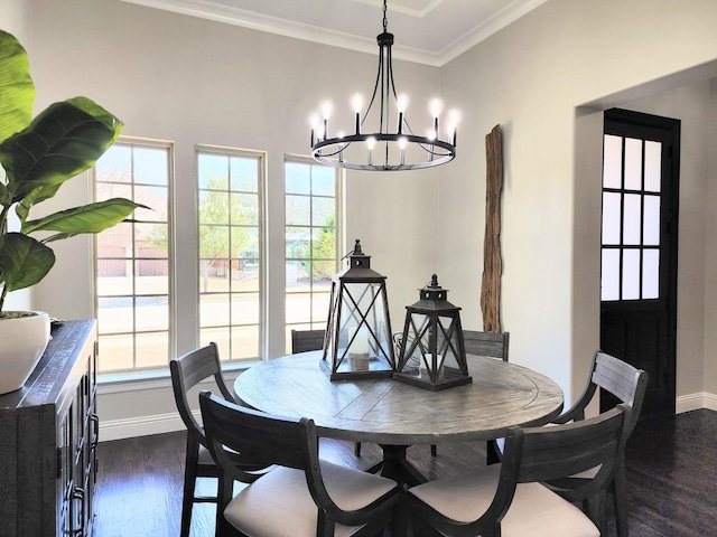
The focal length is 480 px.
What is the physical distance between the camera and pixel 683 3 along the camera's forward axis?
2447 millimetres

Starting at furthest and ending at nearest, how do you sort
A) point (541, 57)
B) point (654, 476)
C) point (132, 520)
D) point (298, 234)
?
point (298, 234) → point (541, 57) → point (654, 476) → point (132, 520)

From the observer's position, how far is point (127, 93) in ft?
11.0

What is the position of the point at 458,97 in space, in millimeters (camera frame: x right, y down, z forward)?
(872, -1486, 4207)

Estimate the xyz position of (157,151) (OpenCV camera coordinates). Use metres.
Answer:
(-1.48, -0.86, 3.57)

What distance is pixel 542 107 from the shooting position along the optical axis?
334 centimetres

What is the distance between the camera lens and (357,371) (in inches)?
80.8

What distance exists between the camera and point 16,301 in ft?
8.33

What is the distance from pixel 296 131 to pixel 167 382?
2148 millimetres

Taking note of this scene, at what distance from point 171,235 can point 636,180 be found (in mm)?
3535

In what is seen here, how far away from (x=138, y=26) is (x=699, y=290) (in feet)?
15.7

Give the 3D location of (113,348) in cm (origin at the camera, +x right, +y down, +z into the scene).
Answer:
(-177, 58, 349)

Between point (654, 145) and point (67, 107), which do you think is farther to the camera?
point (654, 145)

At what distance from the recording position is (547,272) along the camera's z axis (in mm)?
3312

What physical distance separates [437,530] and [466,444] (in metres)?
1.88

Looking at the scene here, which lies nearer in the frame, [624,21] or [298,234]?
[624,21]

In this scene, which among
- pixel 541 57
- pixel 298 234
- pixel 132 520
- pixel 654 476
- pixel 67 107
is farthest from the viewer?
pixel 298 234

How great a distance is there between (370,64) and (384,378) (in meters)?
3.04

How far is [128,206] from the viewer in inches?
48.6

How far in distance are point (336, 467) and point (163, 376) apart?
7.10ft

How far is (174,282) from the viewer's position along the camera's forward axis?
11.7ft

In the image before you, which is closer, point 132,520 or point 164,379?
point 132,520

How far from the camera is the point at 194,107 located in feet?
11.6
